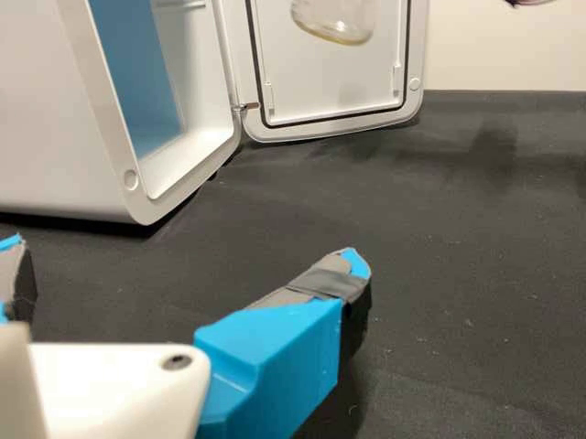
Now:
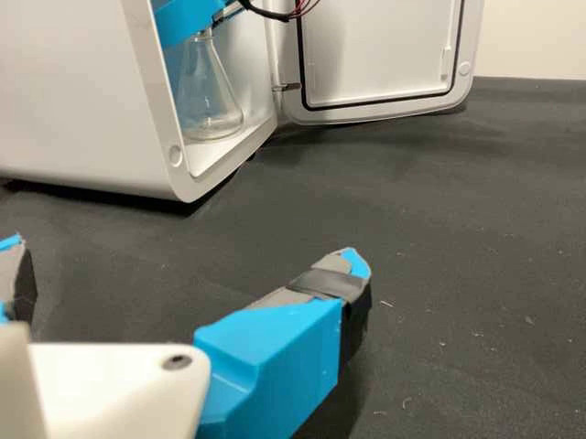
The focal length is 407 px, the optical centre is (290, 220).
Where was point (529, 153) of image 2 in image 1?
[476, 162]
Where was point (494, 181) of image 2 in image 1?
[444, 191]
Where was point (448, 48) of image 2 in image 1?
[397, 65]
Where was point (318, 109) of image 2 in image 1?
[278, 126]
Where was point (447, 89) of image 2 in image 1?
[400, 103]
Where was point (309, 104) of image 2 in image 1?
[269, 122]
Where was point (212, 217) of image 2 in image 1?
[172, 238]
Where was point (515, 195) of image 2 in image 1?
[462, 203]
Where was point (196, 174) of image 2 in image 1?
[154, 196]
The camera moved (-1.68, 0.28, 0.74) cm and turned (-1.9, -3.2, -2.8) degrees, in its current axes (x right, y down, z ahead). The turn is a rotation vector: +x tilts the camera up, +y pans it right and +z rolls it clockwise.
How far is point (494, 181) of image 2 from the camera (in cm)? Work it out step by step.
In image 1: (444, 191)
Lens distortion: small
Without the rotation = (444, 191) rotated by (1.9, 3.2, 2.8) degrees = (473, 185)
Parallax in x = 473 - 494 = -21 px
Pixels from centre = 473 - 290 = 183 px
Depth = (focal length × move right - pixels from centre × move ahead) / parallax = (407 × (-1.68) - 183 × 0.74) / (-21) = (-683.76 - 135.42) / (-21) = -819.18 / (-21) = 39.0 cm
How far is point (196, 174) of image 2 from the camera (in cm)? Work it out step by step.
In image 1: (154, 196)
Lens distortion: small
Without the rotation = (154, 196) rotated by (1.9, 3.2, 2.8) degrees = (180, 177)
Parallax in x = 180 - 196 = -16 px
Pixels from centre = 180 - 290 = -110 px
Depth = (focal length × move right - pixels from centre × move ahead) / parallax = (407 × (-1.68) - (-110) × 0.74) / (-16) = (-683.76 - (-81.4)) / (-16) = -602.36 / (-16) = 37.6 cm
